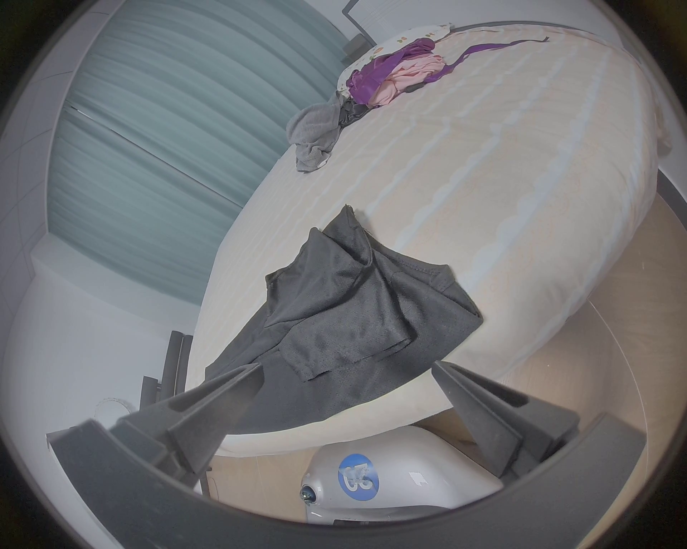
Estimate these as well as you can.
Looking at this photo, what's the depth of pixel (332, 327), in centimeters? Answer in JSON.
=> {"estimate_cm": 19}
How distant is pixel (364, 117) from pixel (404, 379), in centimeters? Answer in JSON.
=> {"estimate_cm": 57}
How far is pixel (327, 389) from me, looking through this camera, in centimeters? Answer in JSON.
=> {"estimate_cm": 16}
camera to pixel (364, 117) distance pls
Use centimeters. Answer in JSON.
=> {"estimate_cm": 40}
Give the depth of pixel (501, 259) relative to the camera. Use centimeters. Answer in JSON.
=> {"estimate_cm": 11}
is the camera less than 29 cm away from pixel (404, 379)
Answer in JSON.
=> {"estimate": true}
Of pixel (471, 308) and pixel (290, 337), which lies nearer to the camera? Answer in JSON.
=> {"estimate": "pixel (471, 308)"}
